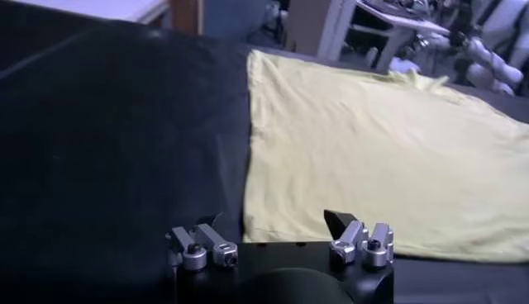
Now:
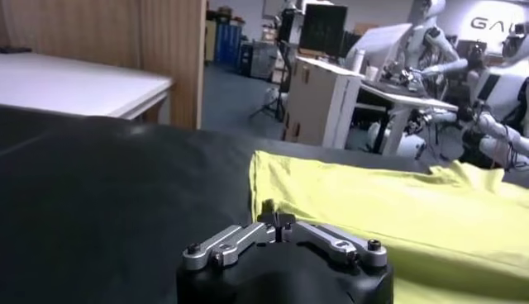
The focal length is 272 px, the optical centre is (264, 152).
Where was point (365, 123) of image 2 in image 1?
[365, 48]
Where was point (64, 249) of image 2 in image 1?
[131, 102]
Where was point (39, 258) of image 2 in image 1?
[118, 105]
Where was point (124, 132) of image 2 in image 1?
[143, 35]
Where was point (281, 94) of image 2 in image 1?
[281, 13]
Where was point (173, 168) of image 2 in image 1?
[189, 63]
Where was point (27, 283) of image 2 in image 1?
[118, 115]
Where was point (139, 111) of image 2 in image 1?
[147, 20]
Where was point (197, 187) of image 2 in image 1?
[209, 76]
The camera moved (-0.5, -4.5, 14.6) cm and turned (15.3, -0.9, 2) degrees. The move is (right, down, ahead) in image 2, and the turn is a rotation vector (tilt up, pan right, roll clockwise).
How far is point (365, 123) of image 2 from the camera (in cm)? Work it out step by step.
Same point in image 1: (365, 48)
Lens distortion: small
With the camera's turn undone = (365, 48) rotated by (-15.3, 0.9, -2) degrees = (361, 122)
Shift in x = 361 - 365 = -4 px, too small to triangulate
Depth ≈ 380.9 cm
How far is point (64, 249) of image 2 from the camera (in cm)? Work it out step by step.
Same point in image 1: (131, 102)
Lens distortion: small
With the camera's turn undone = (131, 102) rotated by (-15.3, 0.9, -2) degrees = (137, 180)
Shift in x = 137 - 64 = 73 px
Pixels from centre = 137 - 264 = -127 px
Depth = (focal length × move right - pixels from centre × move ahead) / shift = (272 × (-0.5) - (-127) × 14.6) / 73 = (-136 - (-1854.2)) / 73 = 1718.2 / 73 = 23.5 cm
